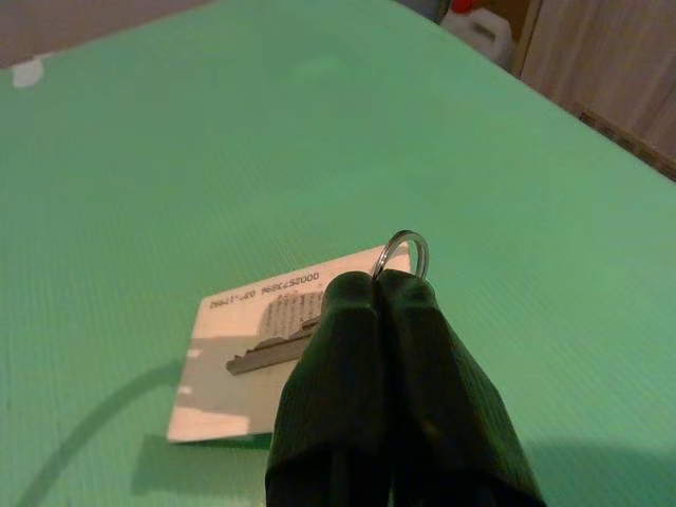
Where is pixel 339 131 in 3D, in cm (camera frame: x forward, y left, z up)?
(21.6, 0.0, 6.3)

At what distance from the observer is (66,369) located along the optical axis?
0.504ft

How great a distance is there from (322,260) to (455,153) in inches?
3.29

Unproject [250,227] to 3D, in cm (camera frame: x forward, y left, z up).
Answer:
(18.4, 3.8, 1.2)

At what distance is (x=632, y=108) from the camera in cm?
60.0

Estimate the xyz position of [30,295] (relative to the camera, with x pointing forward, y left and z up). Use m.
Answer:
(0.175, 0.127, -0.016)

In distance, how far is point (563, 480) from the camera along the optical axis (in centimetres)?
12.2

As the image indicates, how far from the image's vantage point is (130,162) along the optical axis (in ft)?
0.719

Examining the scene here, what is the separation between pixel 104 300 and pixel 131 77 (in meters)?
0.169

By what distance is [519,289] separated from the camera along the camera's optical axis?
15.6 centimetres

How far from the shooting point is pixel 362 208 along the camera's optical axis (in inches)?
7.26

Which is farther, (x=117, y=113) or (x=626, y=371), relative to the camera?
(x=117, y=113)

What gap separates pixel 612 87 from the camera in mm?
611

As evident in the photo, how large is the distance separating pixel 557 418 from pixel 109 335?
157 mm

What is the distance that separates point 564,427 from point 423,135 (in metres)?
0.139

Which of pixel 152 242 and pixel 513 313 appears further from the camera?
pixel 152 242

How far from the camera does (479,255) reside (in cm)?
16.6

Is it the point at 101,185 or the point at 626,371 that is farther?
the point at 101,185

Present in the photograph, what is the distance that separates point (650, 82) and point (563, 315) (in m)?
0.587

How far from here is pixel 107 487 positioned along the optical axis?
13.0 cm

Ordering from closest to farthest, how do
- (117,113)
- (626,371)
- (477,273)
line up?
1. (626,371)
2. (477,273)
3. (117,113)

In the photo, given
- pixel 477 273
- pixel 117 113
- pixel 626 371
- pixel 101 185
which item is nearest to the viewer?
pixel 626 371

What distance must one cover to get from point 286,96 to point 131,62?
0.122 meters
